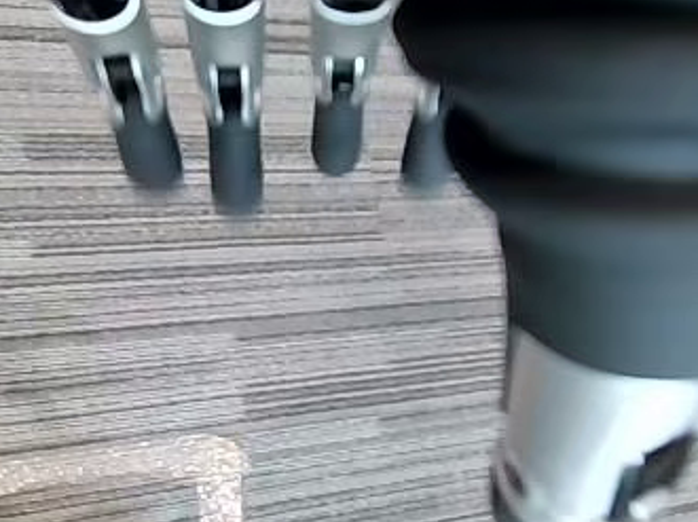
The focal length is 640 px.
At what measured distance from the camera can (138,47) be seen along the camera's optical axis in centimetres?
12.0

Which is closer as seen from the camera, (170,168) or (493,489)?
(493,489)

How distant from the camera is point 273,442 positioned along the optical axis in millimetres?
587

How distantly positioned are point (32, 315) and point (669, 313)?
0.57 m

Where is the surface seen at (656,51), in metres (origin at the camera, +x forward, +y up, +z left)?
(0.052, 0.016, -0.023)

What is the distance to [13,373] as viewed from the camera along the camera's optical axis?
52.7cm

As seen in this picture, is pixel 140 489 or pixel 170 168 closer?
pixel 170 168

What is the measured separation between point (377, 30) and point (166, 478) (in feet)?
1.66

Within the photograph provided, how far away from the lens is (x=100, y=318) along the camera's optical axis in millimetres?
564

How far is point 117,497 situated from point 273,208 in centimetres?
31.1

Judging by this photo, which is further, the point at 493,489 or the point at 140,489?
the point at 140,489

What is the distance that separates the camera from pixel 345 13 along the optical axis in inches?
4.99

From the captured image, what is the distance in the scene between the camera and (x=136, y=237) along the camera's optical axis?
0.60 m

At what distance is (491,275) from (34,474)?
1.631 feet

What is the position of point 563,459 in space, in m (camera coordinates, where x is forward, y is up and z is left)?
(0.092, -0.028, -0.030)

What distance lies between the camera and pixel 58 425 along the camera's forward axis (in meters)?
0.53

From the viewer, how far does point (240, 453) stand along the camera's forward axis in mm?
574

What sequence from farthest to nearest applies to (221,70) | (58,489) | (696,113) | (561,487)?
(58,489), (221,70), (561,487), (696,113)

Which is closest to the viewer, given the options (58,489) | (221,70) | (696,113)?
(696,113)

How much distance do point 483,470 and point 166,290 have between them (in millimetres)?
365

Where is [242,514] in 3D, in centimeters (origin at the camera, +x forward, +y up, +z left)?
(56.0, -22.9, 9.6)

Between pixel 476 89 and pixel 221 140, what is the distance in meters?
0.13

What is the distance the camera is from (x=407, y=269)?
2.253ft
